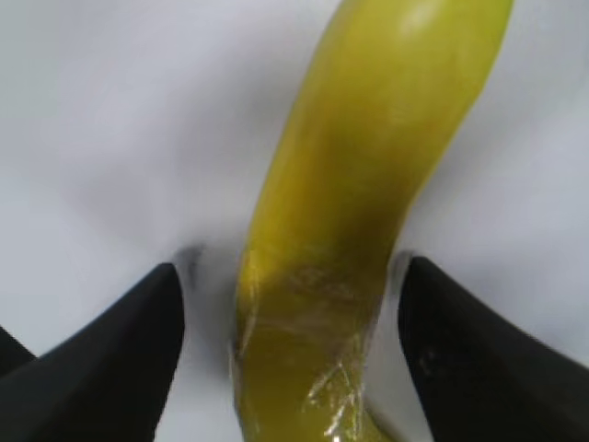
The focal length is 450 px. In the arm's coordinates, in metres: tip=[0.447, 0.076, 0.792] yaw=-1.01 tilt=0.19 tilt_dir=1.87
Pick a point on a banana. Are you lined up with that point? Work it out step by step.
Banana: at (368, 221)
Spot straight below the gripper: (293, 294)
Error right in the image ≈ 0.019 m
Error up in the image ≈ 0.021 m
Image right, in the arm's axes = (cos(yaw), sin(yaw)) = (cos(-1.01), sin(-1.01)) = (0.532, -0.847)
Image up, in the arm's axes = (-sin(yaw), cos(yaw)) = (0.847, 0.532)
Move = error right × image right + error up × image up = 0.019 × (0.532, -0.847) + 0.021 × (0.847, 0.532) = (0.028, -0.005) m
Goal = tip + move = (0.447, 0.076) + (0.028, -0.005) = (0.475, 0.071) m
Distance to move = √(0.028² + (-0.005)²) = 0.028 m
Lined up (within 0.02 m)? 0.028 ≥ 0.02, so no
